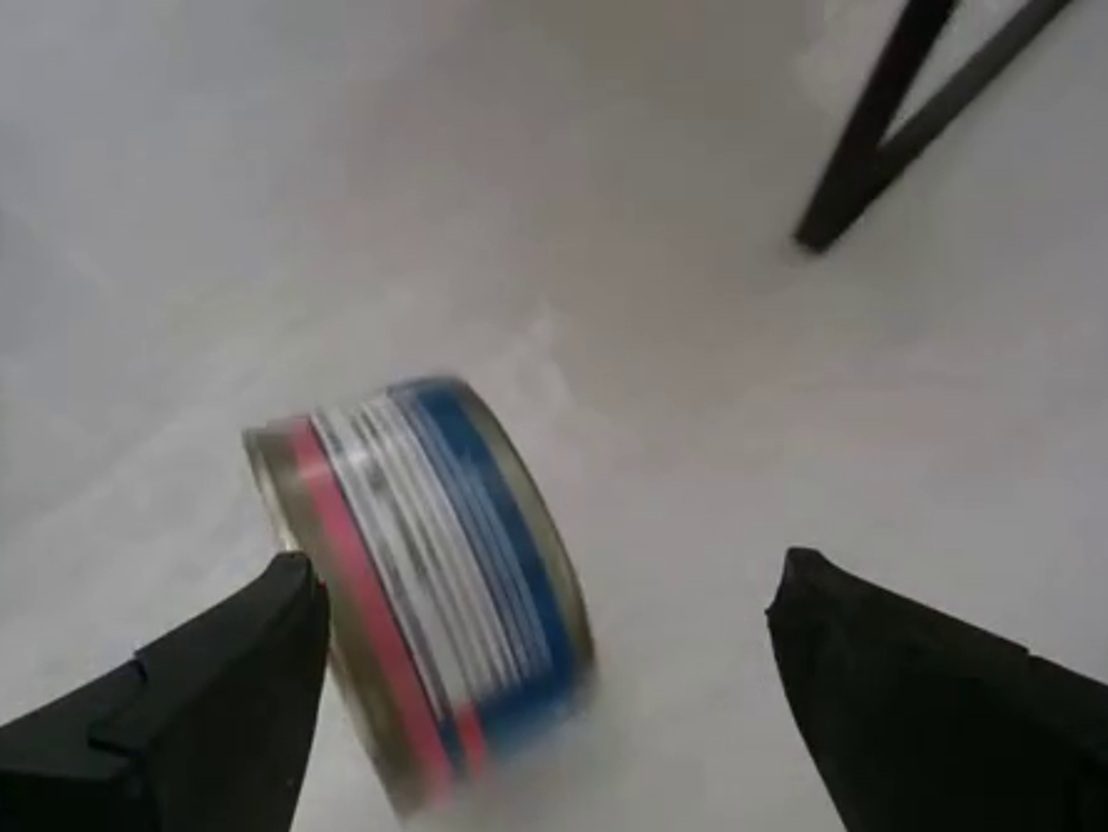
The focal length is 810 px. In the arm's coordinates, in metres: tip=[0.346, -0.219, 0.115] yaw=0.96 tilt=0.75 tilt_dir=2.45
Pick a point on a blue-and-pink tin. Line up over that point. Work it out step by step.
Blue-and-pink tin: at (429, 586)
Spot straight below the gripper: (523, 634)
Offset right in the picture: about -0.016 m
Offset up in the picture: about 0.007 m
Picture right, in the arm's axes = (cos(yaw), sin(yaw)) = (cos(0.96), sin(0.96)) = (0.574, 0.819)
Picture up, in the arm's axes = (-sin(yaw), cos(yaw)) = (-0.819, 0.574)
Move = offset right * picture right + offset up * picture up = -0.016 * (0.574, 0.819) + 0.007 * (-0.819, 0.574) = (-0.015, -0.009) m
Goal = tip + move = (0.346, -0.219) + (-0.015, -0.009) = (0.331, -0.228) m
Length of the move = sqrt((-0.015)^2 + (-0.009)^2) = 0.017 m
Already lined up (within 0.02 m)? 0.017 < 0.02, so yes
